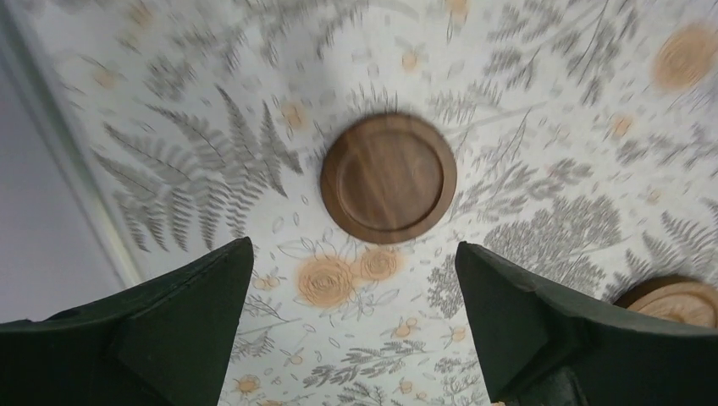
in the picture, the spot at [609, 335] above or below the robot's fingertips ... below
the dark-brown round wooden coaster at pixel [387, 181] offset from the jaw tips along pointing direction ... 84 mm
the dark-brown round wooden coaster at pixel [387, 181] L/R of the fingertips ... right
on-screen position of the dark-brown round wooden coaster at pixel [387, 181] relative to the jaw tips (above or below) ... above
